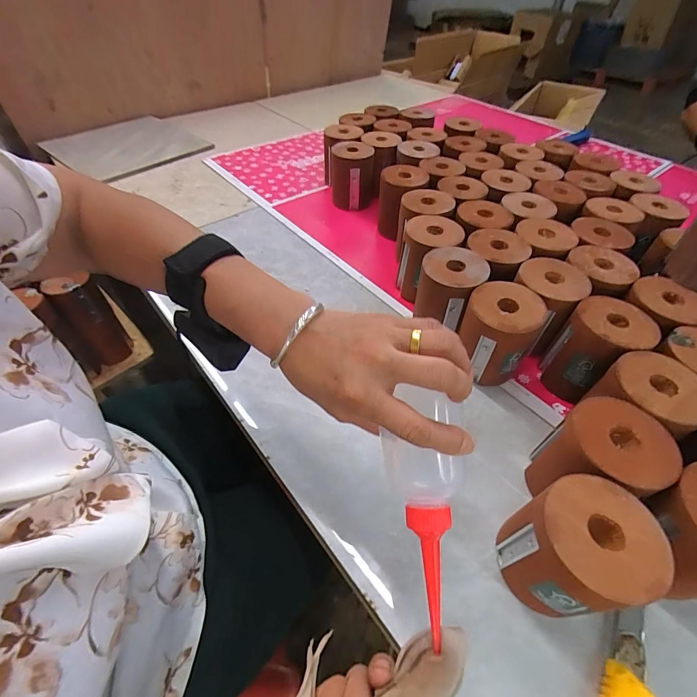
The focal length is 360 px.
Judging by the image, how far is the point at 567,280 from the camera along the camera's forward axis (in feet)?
1.38

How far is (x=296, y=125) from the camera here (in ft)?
3.47

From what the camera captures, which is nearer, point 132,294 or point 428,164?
point 428,164

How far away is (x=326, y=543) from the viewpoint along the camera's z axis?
1.058ft

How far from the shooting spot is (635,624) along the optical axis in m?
0.28

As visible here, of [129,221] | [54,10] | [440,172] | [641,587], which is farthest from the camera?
[54,10]

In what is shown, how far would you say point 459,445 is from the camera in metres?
0.22

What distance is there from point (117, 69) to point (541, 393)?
1237 millimetres

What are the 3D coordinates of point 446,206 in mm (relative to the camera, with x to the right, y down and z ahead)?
(145, -211, 527)

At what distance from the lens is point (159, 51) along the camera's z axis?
3.131 feet

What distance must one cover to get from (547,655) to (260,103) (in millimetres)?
1414

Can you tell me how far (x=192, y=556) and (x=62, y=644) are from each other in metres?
0.17

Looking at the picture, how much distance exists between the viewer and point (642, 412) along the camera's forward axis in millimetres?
301

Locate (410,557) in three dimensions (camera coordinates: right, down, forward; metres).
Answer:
(0.055, 0.184, 0.313)

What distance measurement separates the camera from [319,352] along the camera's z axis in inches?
9.22

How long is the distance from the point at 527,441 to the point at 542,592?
0.521ft

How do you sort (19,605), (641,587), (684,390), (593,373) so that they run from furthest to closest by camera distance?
(593,373), (684,390), (641,587), (19,605)

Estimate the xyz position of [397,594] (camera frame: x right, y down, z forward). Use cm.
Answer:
(4.1, 20.6, 29.7)

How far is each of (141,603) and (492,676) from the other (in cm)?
27.4

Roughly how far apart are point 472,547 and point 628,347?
0.808 feet

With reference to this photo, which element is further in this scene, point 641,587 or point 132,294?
point 132,294

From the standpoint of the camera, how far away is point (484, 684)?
0.858 feet

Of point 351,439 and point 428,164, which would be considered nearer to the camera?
point 351,439
